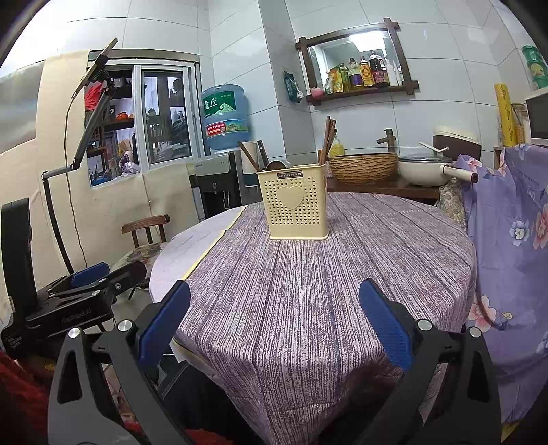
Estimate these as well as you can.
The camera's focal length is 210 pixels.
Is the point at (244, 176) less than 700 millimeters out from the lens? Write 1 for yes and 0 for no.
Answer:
0
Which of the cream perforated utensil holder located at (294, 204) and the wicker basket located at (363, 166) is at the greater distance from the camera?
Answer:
the wicker basket
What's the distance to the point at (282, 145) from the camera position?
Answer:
1134 millimeters
